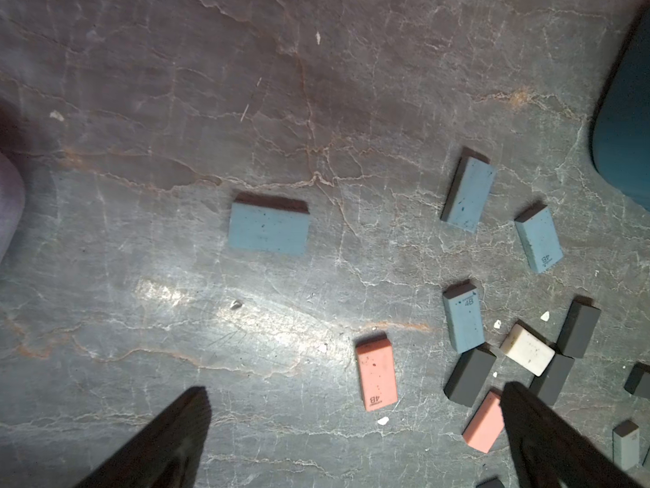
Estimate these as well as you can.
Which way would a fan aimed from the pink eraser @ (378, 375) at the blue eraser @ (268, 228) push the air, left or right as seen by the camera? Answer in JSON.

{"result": "left"}

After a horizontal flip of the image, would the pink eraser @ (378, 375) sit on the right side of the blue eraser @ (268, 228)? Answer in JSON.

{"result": "no"}

